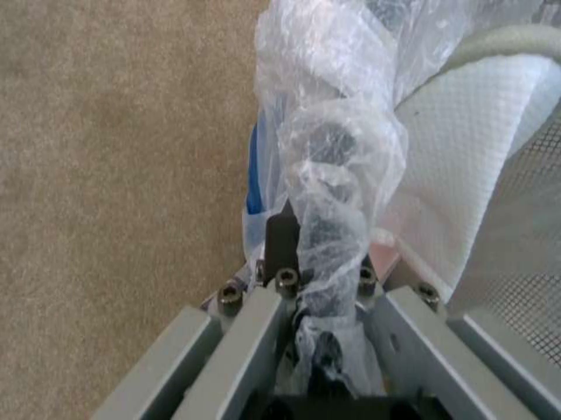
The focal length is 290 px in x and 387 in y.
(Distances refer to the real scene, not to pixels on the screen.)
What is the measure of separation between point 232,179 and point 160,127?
108 millimetres

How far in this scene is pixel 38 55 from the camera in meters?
0.363

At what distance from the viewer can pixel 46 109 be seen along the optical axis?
1.158 ft

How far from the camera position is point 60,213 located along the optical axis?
0.334 metres

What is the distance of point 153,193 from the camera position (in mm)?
360

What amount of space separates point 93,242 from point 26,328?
9.2 centimetres

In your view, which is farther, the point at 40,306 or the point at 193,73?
the point at 193,73

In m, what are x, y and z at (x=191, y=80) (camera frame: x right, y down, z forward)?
(-0.124, -0.139, 0.398)

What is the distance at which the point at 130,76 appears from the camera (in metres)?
0.382

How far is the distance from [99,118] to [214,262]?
0.672 ft

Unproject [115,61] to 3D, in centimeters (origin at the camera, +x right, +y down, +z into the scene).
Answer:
(-22.2, -15.3, 38.1)

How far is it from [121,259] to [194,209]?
9.6 cm

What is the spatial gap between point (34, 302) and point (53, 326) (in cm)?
3.0

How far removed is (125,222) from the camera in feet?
1.138

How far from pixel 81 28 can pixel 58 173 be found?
0.157 m

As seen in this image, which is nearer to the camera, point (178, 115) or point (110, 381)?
point (110, 381)

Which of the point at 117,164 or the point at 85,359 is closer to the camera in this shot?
the point at 85,359

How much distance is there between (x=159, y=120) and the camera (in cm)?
37.9

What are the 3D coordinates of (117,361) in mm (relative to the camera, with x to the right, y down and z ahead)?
(-183, 127, 319)

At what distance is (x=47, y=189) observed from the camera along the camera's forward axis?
1.105 feet

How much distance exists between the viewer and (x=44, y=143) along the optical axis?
345 mm
